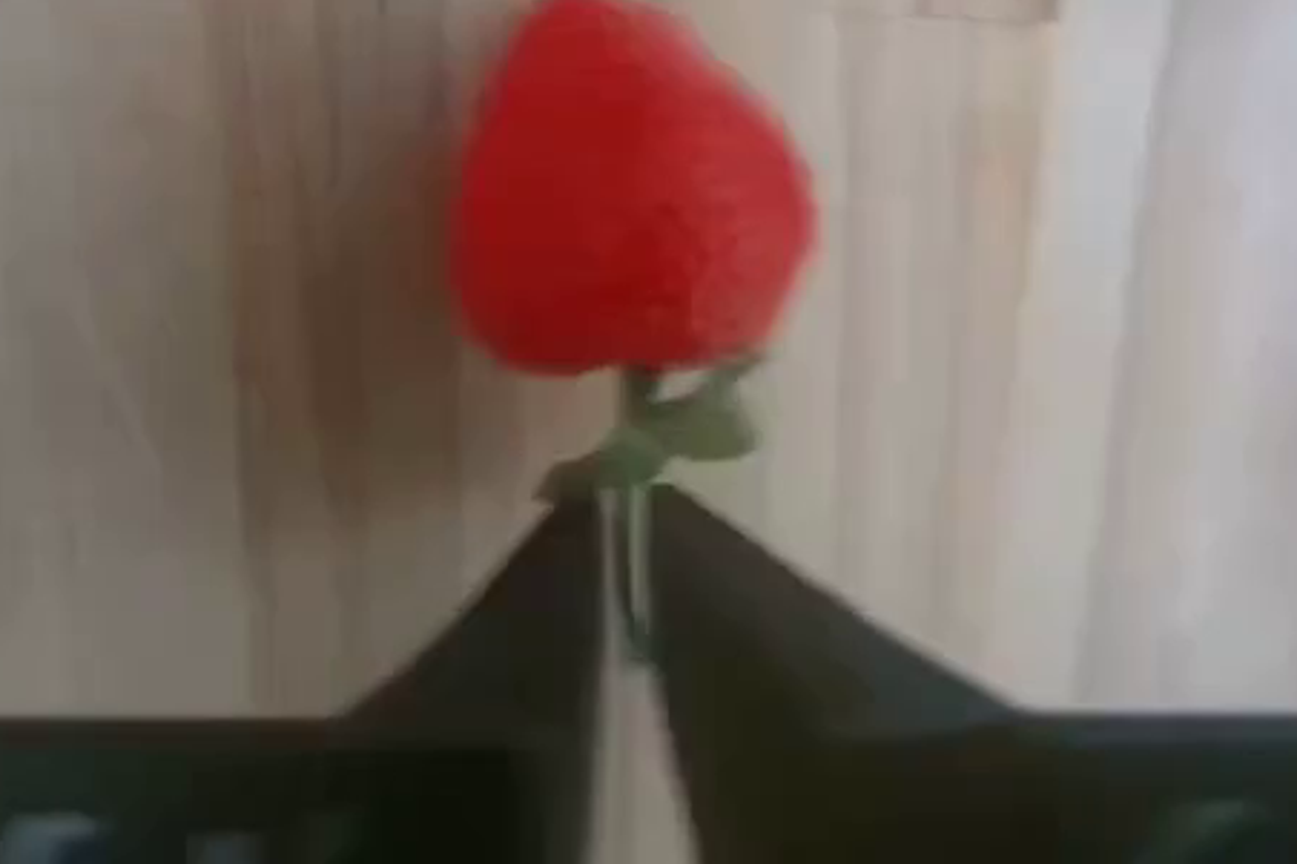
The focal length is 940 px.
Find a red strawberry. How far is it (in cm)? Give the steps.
Location: (632, 182)
Opposite edges: (457, 180), (807, 180)
Apparent size = 807 - 457 = 350 px
Actual size ≈ 3.7 cm
Depth = focal length * actual size / apparent size = 940 * 3.7 / 350 = 9.9 cm
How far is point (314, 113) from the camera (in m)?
0.100
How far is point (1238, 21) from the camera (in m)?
0.149
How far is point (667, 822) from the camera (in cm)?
14.4
